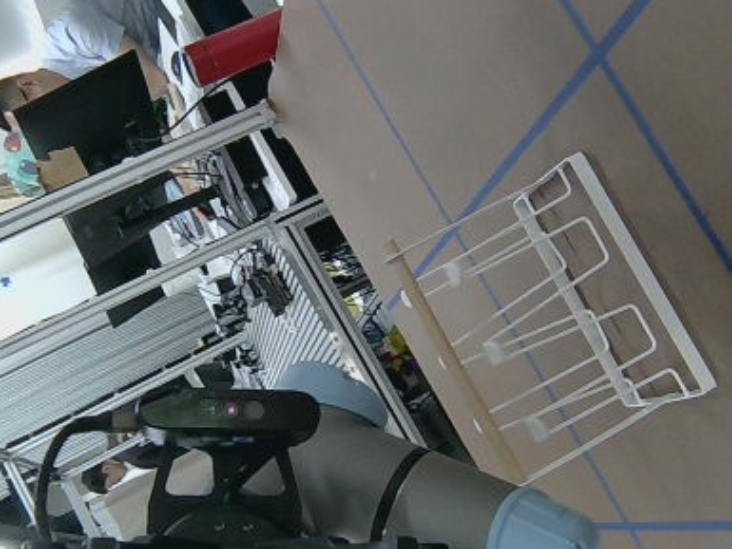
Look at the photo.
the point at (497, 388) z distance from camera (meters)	1.162
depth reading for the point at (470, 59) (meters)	0.845
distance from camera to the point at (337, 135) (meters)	1.268
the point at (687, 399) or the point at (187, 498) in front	point at (187, 498)
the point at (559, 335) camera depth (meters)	0.924
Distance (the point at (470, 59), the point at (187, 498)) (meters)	0.559
